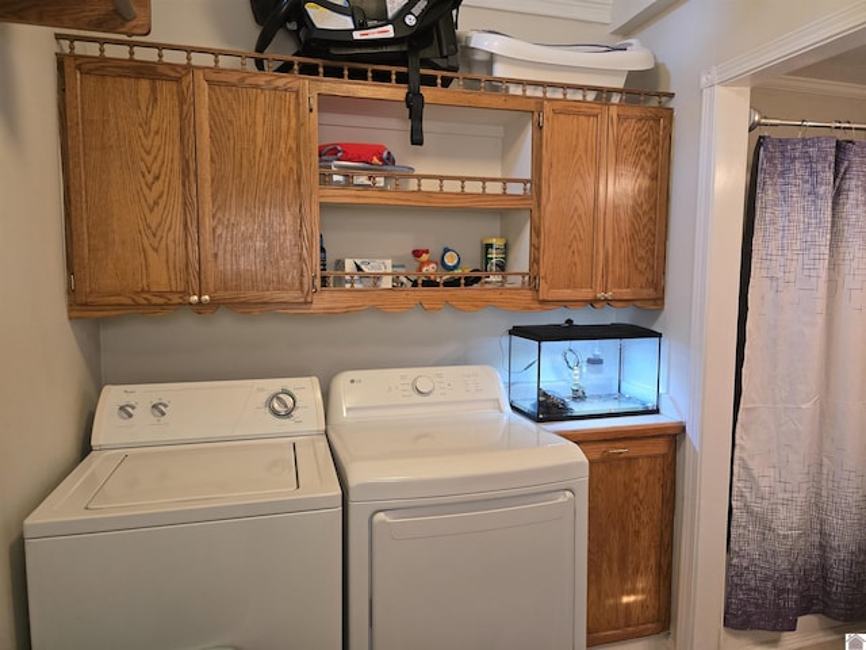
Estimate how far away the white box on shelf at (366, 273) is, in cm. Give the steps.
Edges: (333, 277), (393, 277)
Physical size ≈ 21.3 cm
Size in pixels = 393 − 333 = 60 px
Focal length ≈ 560 px
Distance = focal length × physical size ÷ size in pixels = 560 × 21.3 ÷ 60 = 198.8 cm
